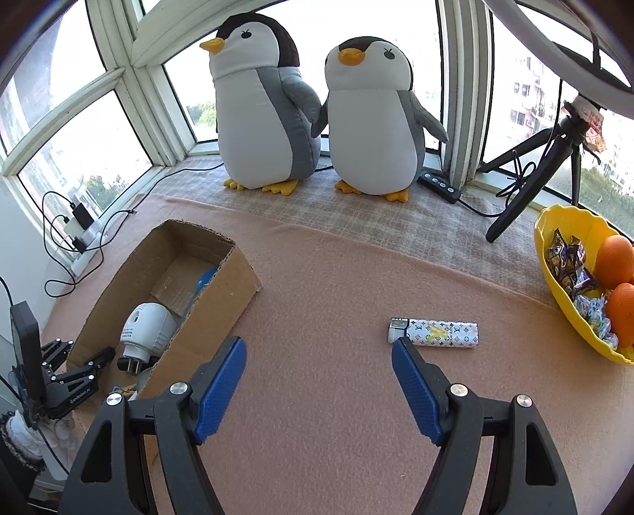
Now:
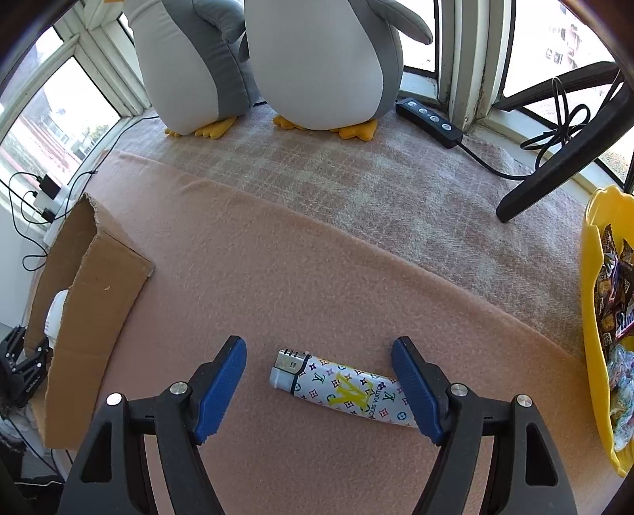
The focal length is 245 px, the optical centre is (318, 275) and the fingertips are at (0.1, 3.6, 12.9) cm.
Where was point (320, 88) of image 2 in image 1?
[380, 167]
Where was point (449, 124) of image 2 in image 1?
[451, 188]
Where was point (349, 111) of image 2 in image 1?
[395, 182]
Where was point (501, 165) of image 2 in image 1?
[485, 210]
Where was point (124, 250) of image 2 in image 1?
[248, 266]
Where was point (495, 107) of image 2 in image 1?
[478, 171]
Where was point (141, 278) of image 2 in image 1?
[252, 292]
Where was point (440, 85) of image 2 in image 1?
[443, 160]
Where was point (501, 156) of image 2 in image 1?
[484, 204]
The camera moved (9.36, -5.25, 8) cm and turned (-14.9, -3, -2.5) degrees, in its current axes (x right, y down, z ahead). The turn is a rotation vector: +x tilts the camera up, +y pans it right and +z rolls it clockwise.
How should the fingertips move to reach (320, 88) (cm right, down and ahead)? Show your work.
Match in image 1: (380, 167)
Lens distortion: too large to triangulate
Depth by eye ≈ 14.3 cm
Right of the camera ≈ 0.2 cm
Down from the camera ≈ -13.9 cm
Offset = (right, down, depth) − fingertips = (0.2, -13.9, 14.3) − (0.1, 3.6, 12.9) = (0.1, -17.5, 1.4) cm
Would closing now pinch that exact spot? no
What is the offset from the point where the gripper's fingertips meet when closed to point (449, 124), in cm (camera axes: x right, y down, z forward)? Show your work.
Match in image 1: (451, 188)
Lens distortion: too large to triangulate
Depth by eye ≈ 15.8 cm
Right of the camera ≈ 11.2 cm
Down from the camera ≈ -12.9 cm
Offset = (right, down, depth) − fingertips = (11.2, -12.9, 15.8) − (0.1, 3.6, 12.9) = (11.1, -16.5, 2.9) cm
Would closing now pinch that exact spot? no
